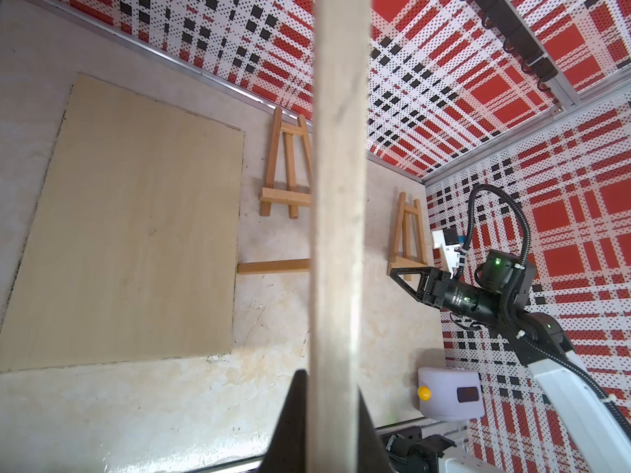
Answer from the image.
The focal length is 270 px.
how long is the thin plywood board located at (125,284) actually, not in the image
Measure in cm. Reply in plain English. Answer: Maybe 45.5 centimetres.
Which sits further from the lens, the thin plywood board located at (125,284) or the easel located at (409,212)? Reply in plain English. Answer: The easel, I'd say.
